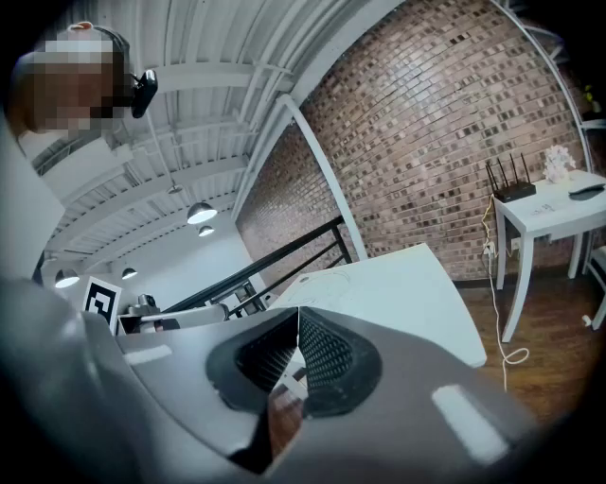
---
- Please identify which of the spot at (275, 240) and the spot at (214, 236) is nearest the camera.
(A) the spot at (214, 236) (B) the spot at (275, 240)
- (B) the spot at (275, 240)
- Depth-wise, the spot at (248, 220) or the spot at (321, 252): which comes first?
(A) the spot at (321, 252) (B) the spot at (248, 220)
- (A) the spot at (321, 252)
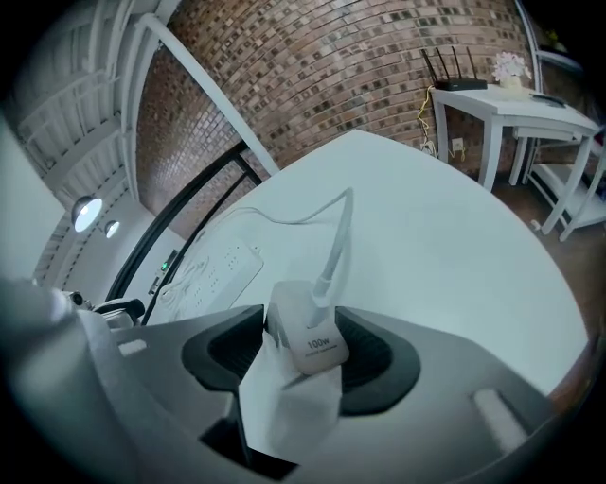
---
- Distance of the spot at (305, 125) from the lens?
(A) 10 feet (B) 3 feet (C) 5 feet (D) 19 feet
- (B) 3 feet
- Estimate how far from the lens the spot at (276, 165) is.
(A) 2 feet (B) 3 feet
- (B) 3 feet
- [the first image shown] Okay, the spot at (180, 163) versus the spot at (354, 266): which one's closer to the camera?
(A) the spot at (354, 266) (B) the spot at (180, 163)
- (A) the spot at (354, 266)
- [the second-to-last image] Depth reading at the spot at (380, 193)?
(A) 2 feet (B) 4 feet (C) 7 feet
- (B) 4 feet
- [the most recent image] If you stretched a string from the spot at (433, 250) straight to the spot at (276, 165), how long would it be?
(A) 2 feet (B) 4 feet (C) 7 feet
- (B) 4 feet
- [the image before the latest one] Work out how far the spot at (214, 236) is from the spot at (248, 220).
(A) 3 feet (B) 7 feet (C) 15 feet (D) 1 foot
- (B) 7 feet
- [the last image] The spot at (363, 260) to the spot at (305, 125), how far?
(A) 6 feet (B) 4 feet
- (B) 4 feet
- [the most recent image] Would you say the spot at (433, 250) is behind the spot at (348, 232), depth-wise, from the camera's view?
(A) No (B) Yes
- (A) No
